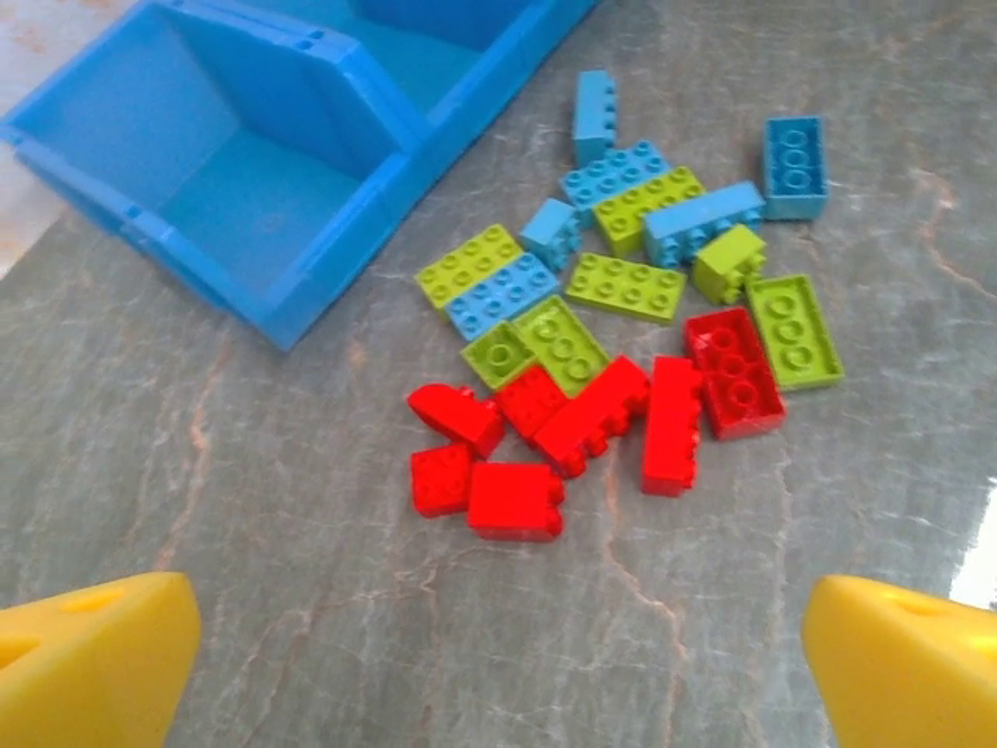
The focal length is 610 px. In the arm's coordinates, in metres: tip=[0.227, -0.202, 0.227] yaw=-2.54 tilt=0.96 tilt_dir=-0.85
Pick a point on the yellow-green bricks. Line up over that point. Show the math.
Yellow-green bricks: at (623, 285)
Going straight down, the gripper lands at: (590, 672)
Offset right in the picture ≈ 0.037 m
Offset up in the picture ≈ 0.204 m
Picture right, in the arm's axes = (cos(yaw), sin(yaw)) = (cos(-2.54), sin(-2.54)) = (-0.824, -0.566)
Picture up, in the arm's axes = (-sin(yaw), cos(yaw)) = (0.566, -0.824)
Move = offset right × picture right + offset up × picture up = 0.037 × (-0.824, -0.566) + 0.204 × (0.566, -0.824) = (0.085, -0.189) m
New position = tip + move = (0.227, -0.202) + (0.085, -0.189) = (0.312, -0.391) m
Distance to move = √(0.085² + (-0.189)²) = 0.207 m
Lined up before moving (within 0.02 m)? 0.207 ≥ 0.02, so no
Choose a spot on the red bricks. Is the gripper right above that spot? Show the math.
Red bricks: at (594, 421)
Going straight down, the gripper lands at: (590, 672)
Offset right in the picture ≈ 0.013 m
Offset up in the picture ≈ 0.110 m
Picture right, in the arm's axes = (cos(yaw), sin(yaw)) = (cos(-2.54), sin(-2.54)) = (-0.824, -0.566)
Picture up, in the arm's axes = (-sin(yaw), cos(yaw)) = (0.566, -0.824)
Move = offset right × picture right + offset up × picture up = 0.013 × (-0.824, -0.566) + 0.110 × (0.566, -0.824) = (0.052, -0.098) m
New position = tip + move = (0.227, -0.202) + (0.052, -0.098) = (0.279, -0.300) m
Distance to move = √(0.052² + (-0.098)²) = 0.111 m
Lined up (within 0.02 m)? 0.111 ≥ 0.02, so no
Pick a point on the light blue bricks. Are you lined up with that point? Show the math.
Light blue bricks: at (672, 214)
Going straight down, the gripper lands at: (590, 672)
Offset right in the picture ≈ 0.068 m
Offset up in the picture ≈ 0.233 m
Picture right, in the arm's axes = (cos(yaw), sin(yaw)) = (cos(-2.54), sin(-2.54)) = (-0.824, -0.566)
Picture up, in the arm's axes = (-sin(yaw), cos(yaw)) = (0.566, -0.824)
Move = offset right × picture right + offset up × picture up = 0.068 × (-0.824, -0.566) + 0.233 × (0.566, -0.824) = (0.076, -0.230) m
New position = tip + move = (0.227, -0.202) + (0.076, -0.230) = (0.303, -0.432) m
Distance to move = √(0.076² + (-0.230)²) = 0.242 m
Lined up (within 0.02 m)? 0.242 ≥ 0.02, so no
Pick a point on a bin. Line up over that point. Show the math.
Bin: at (312, 298)
Going straight down, the gripper lands at: (590, 672)
Offset right in the picture ≈ -0.146 m
Offset up in the picture ≈ 0.204 m
Picture right, in the arm's axes = (cos(yaw), sin(yaw)) = (cos(-2.54), sin(-2.54)) = (-0.824, -0.566)
Picture up, in the arm's axes = (-sin(yaw), cos(yaw)) = (0.566, -0.824)
Move = offset right × picture right + offset up × picture up = -0.146 × (-0.824, -0.566) + 0.204 × (0.566, -0.824) = (0.236, -0.085) m
New position = tip + move = (0.227, -0.202) + (0.236, -0.085) = (0.463, -0.287) m
Distance to move = √(0.236² + (-0.085)²) = 0.251 m
Lined up before moving (within 0.02 m)? 0.251 ≥ 0.02, so no
